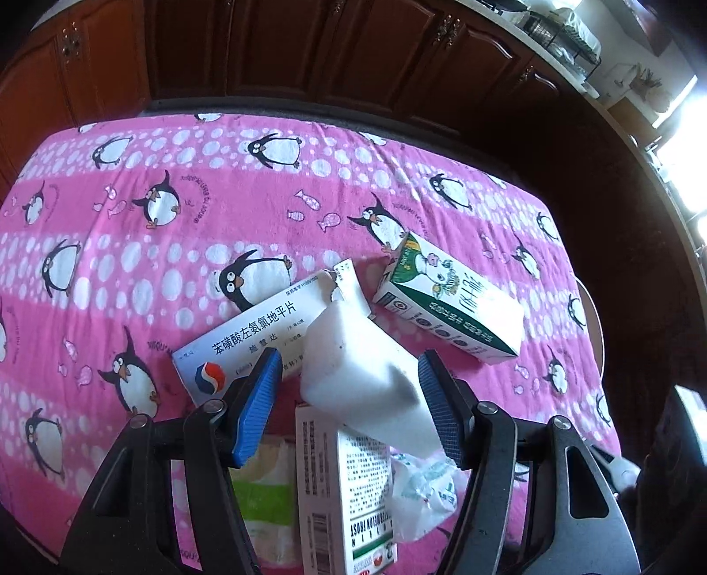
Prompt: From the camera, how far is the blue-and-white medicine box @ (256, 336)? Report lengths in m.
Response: 0.149 metres

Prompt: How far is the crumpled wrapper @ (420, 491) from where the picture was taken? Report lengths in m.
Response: 0.112 metres

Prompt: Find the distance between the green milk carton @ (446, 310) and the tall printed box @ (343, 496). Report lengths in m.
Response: 0.128 metres

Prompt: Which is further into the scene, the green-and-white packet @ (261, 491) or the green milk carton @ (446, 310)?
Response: The green milk carton

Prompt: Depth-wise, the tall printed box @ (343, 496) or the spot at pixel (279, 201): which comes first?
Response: The tall printed box @ (343, 496)

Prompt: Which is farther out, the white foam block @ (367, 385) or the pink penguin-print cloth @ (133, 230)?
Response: The pink penguin-print cloth

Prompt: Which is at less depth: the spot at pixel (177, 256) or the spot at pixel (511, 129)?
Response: The spot at pixel (177, 256)

